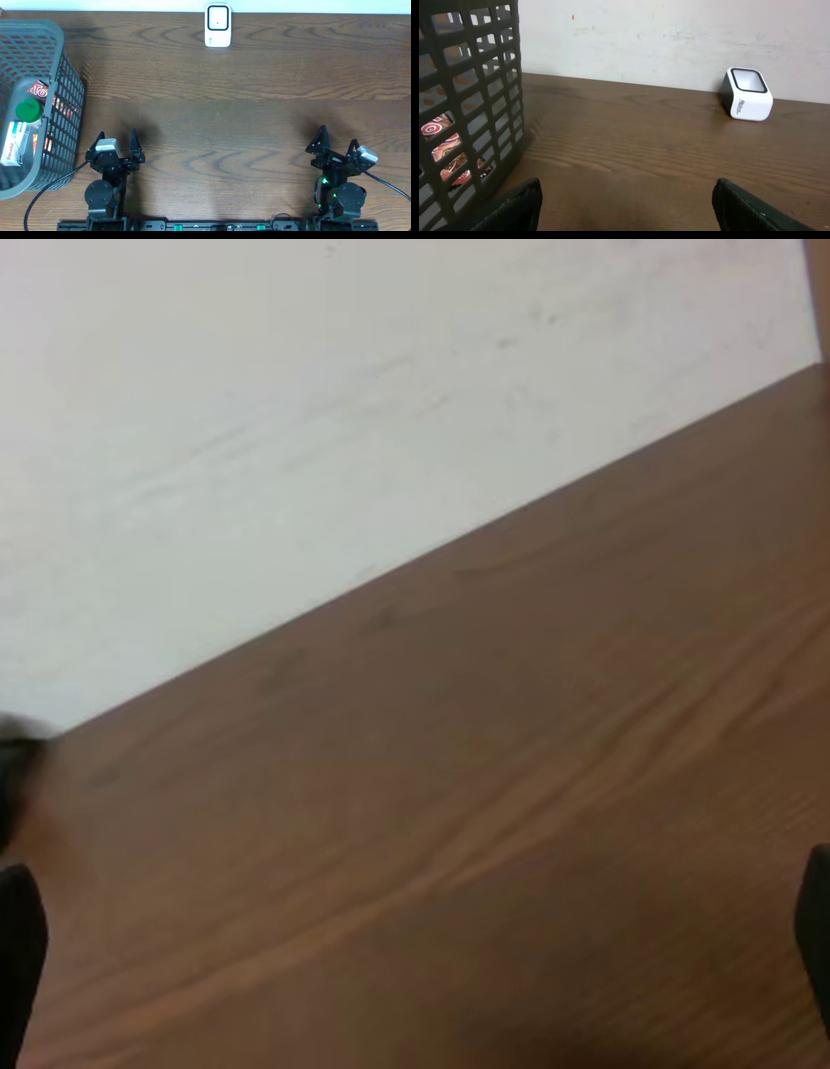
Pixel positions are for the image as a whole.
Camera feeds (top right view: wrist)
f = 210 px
How wide does the white scanner at <748, 94> measure, in millimeters? A rough figure will do. Format: JSON
Answer: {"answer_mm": 131}
